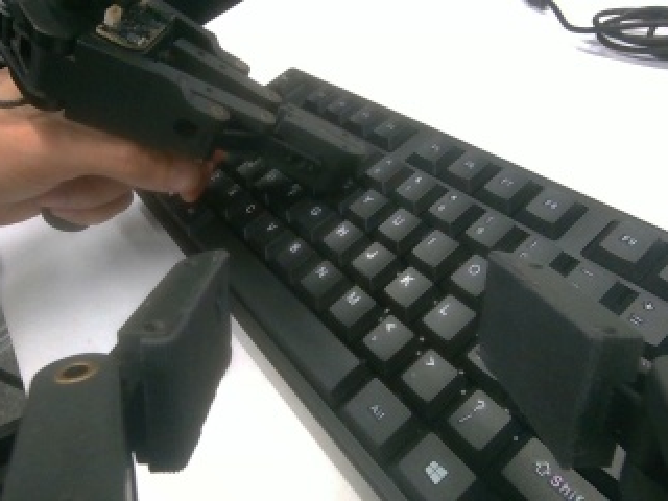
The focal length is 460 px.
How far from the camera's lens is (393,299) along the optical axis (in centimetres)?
16.4

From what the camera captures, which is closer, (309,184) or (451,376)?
(451,376)

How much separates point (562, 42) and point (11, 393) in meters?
1.235

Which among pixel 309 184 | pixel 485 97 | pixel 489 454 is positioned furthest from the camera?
pixel 485 97

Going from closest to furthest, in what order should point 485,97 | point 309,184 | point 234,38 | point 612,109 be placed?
point 309,184 → point 612,109 → point 485,97 → point 234,38

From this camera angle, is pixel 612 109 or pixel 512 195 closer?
pixel 512 195

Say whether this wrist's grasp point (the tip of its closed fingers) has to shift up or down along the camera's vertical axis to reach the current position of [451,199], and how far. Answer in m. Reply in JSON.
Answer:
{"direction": "up", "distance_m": 0.027}

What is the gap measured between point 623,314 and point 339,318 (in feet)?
0.293

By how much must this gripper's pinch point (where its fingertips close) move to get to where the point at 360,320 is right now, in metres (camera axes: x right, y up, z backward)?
(0.005, -0.018, -0.050)

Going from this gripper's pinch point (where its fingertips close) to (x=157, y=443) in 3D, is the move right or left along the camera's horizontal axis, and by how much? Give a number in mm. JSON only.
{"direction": "left", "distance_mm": 30}

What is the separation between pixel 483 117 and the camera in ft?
0.806

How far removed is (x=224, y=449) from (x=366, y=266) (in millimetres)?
87

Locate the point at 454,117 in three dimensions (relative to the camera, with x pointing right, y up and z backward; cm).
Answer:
(6.6, 7.3, -25.2)

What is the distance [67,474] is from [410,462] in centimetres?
10.4

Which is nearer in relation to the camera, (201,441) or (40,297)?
(201,441)

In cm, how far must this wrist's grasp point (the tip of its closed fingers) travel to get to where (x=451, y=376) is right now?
5.4

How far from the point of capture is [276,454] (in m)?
0.161

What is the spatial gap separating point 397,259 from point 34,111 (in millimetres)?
147

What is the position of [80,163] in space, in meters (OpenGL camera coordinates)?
(-0.096, 0.033, -0.168)

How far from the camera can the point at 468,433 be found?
0.429ft

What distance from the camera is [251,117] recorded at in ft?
0.578

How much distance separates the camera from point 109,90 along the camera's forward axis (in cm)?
15.0

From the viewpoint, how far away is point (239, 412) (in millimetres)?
174

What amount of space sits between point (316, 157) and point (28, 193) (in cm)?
11.9

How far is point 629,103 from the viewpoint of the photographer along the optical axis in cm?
22.6

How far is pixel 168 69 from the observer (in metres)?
0.159

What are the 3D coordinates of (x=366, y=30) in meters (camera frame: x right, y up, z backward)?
(0.024, 0.166, -0.341)
